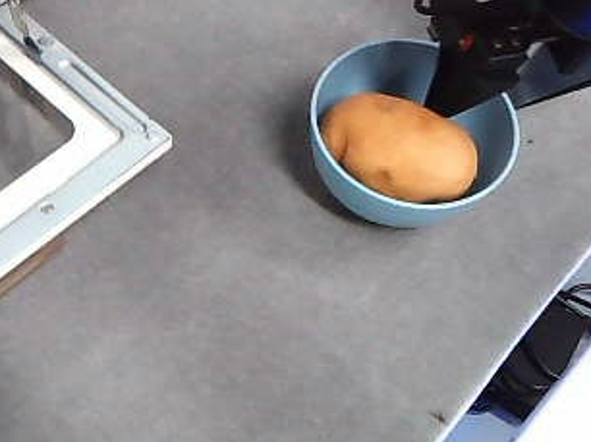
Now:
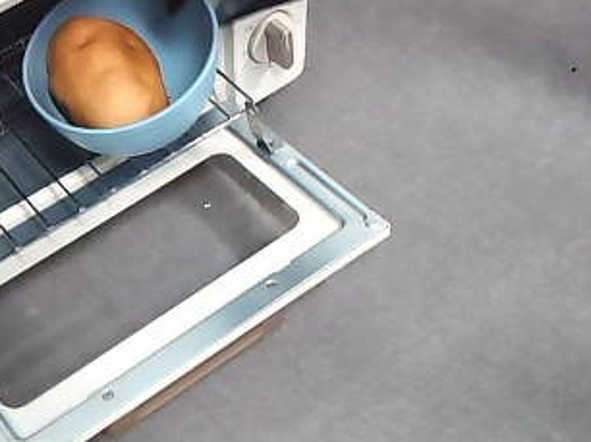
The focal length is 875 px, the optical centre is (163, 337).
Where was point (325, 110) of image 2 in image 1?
[101, 0]
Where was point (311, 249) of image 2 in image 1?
[90, 165]
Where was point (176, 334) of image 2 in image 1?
out of view
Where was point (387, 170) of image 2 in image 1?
[169, 70]
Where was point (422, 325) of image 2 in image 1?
[208, 241]
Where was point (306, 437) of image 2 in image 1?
[92, 370]
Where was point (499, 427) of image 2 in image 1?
[285, 346]
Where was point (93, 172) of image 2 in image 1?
out of view
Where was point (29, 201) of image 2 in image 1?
out of view
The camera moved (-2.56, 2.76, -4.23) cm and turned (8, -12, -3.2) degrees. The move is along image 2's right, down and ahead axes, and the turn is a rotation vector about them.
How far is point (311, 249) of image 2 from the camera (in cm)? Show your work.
Same point in image 1: (90, 165)
Lens distortion: small
Without the rotation = (90, 165) rotated by (-8, 12, 3.2) degrees = (280, 290)
Disparity in y = 290 − 249 = 41 px
Pixels from centre = 290 − 337 = -47 px
Depth = (focal length × move down − pixels from centre × move ahead) ÷ disparity = (875 × 2.76 − (-47) × (-4.23)) ÷ 41 = (2415 − 198.81) ÷ 41 = 2216.19 ÷ 41 = 54.1 cm
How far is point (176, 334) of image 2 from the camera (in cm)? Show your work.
Same point in image 1: out of view, so can't triangulate
Depth by eye ≈ 51.8 cm
